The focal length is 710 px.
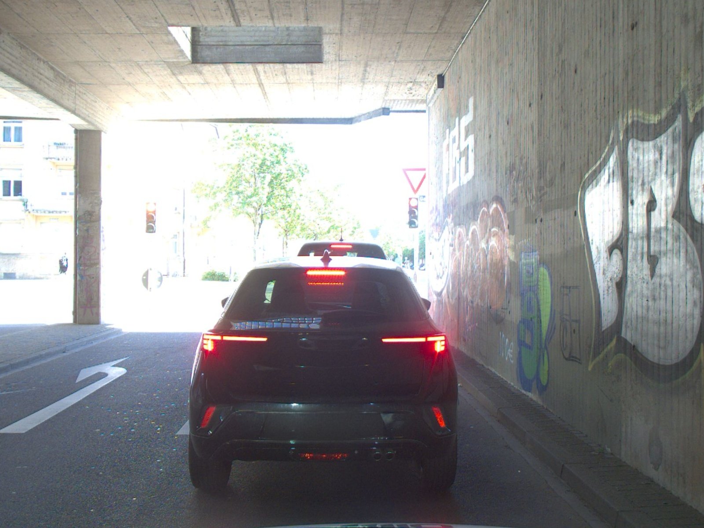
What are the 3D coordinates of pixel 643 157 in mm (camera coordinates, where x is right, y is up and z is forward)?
(2078, 725, 5034)

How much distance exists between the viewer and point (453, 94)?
41.6ft

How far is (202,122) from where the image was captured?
57.5ft

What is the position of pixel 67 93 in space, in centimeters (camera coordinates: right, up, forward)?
(-531, 304, 1329)

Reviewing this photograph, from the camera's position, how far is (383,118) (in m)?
16.8

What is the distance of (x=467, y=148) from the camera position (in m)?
11.4

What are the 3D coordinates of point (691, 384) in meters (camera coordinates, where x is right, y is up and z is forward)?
(2.09, -0.71, 4.36)

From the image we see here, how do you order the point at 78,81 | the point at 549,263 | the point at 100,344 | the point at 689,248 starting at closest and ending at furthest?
the point at 689,248 → the point at 549,263 → the point at 100,344 → the point at 78,81

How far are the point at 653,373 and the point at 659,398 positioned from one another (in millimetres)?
164

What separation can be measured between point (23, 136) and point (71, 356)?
41.1m

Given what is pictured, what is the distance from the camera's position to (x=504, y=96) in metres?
9.03

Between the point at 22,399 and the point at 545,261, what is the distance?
19.0 feet

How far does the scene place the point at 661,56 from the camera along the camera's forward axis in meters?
4.75

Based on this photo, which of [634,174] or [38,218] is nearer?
[634,174]

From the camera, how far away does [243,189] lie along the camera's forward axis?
180ft

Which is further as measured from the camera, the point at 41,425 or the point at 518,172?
the point at 518,172

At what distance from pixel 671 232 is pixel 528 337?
11.1ft

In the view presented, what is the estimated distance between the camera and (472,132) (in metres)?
11.0

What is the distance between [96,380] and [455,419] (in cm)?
599

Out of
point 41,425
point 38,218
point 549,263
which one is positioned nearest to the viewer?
point 41,425

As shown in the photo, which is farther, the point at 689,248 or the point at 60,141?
the point at 60,141

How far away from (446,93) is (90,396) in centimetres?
859

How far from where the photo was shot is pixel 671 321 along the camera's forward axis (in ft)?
15.2
